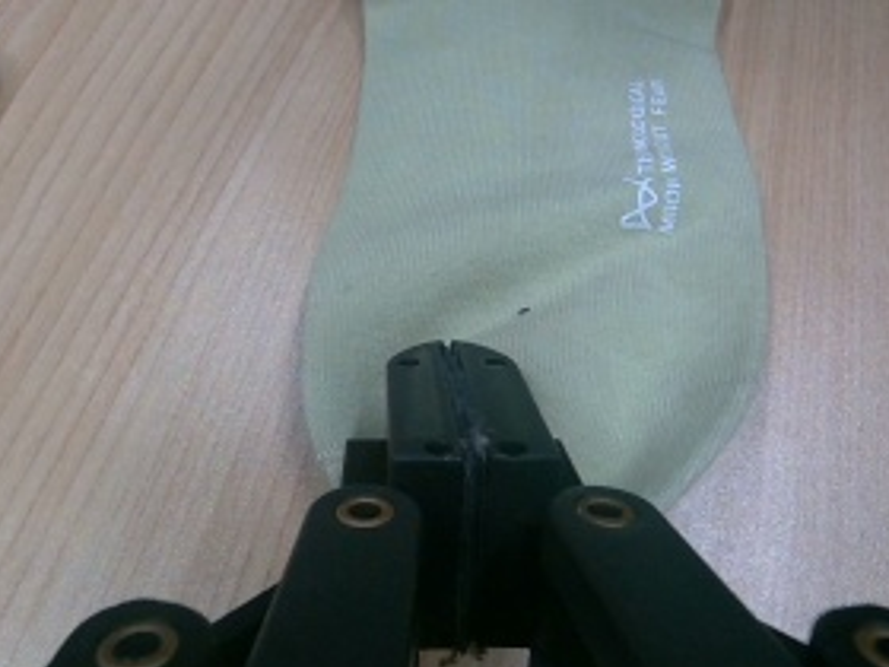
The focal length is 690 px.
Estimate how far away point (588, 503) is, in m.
0.07
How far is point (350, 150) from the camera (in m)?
0.15
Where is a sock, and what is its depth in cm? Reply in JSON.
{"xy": [547, 236], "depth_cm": 11.2}
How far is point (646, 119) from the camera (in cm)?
14.0
